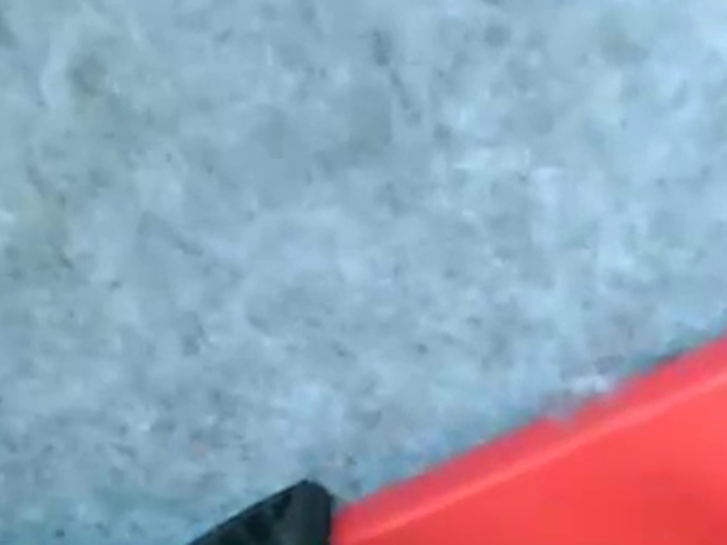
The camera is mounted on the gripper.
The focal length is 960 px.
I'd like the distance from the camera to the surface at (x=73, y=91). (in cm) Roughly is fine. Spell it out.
Ten centimetres

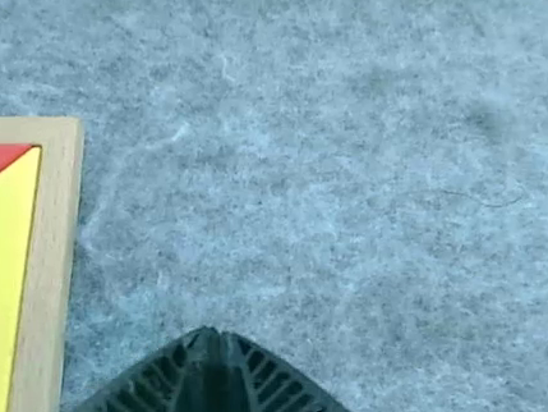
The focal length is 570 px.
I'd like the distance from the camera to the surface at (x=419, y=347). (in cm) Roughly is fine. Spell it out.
Sixteen centimetres

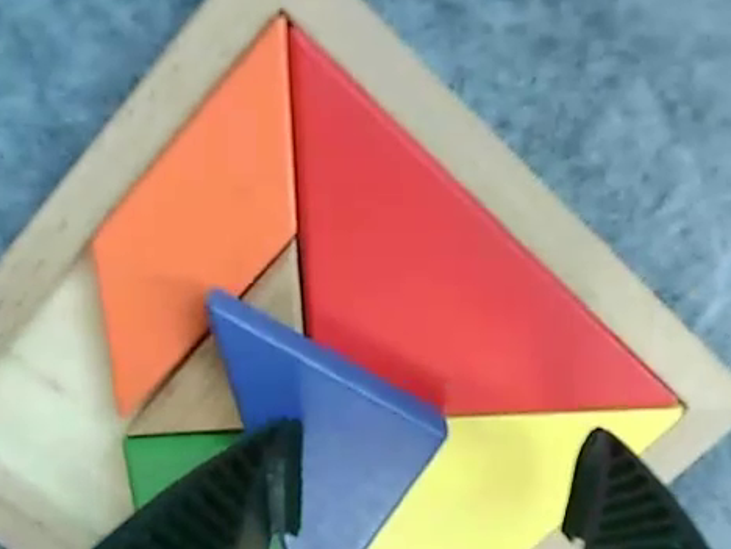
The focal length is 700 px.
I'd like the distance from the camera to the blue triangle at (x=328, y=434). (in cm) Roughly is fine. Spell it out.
Twelve centimetres

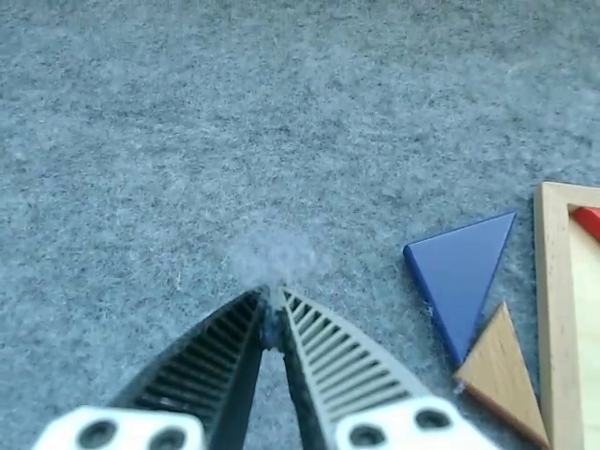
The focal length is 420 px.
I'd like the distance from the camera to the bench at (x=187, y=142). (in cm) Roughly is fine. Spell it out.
Twenty centimetres

